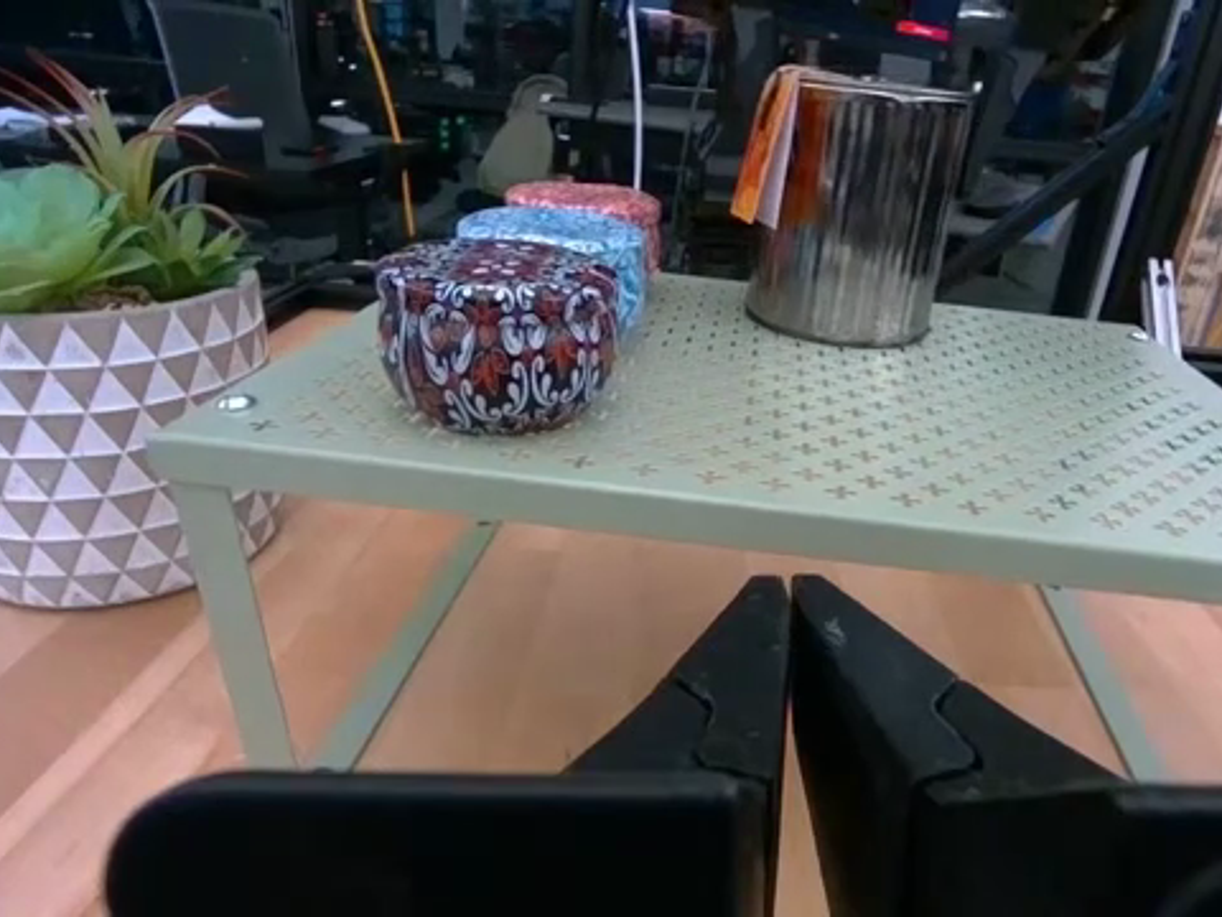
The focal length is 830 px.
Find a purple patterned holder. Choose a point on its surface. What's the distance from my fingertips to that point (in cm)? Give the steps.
Where the fingertips would meet: at (780, 610), depth ≈ 11.0 cm
Purple patterned holder: at (497, 306), depth ≈ 18.2 cm
Forward = object depth - fingertip depth = 18.2 - 11.0 = 7.2 cm
Right of the fingertips ≈ -5.6 cm
Down from the fingertips ≈ -5.4 cm
Total distance = √(forward² + right² + down²) = √(7.2² + (-5.6)² + (-5.4)²) = 10.6 cm
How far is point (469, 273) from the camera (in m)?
0.189
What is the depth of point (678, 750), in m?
0.061
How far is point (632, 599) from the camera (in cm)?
37.4
